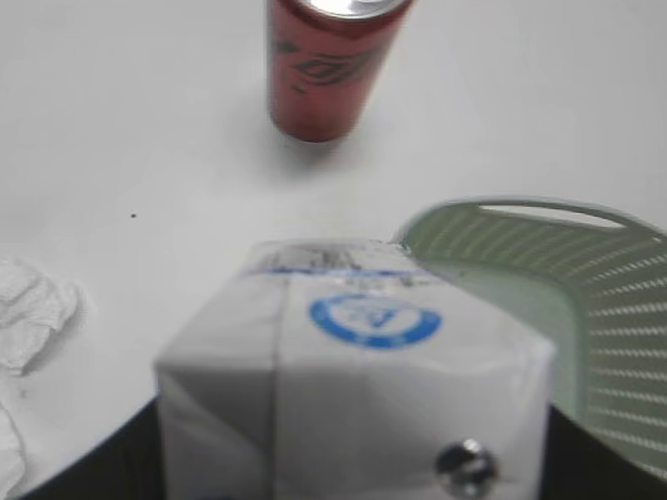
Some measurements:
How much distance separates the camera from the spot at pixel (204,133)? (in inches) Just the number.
13.4
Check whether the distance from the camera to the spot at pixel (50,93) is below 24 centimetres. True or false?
false
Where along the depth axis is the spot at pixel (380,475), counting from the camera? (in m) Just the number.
0.062
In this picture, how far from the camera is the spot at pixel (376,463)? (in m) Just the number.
0.062
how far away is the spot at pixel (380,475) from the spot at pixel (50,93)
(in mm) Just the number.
332
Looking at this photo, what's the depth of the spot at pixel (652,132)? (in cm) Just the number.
36.2
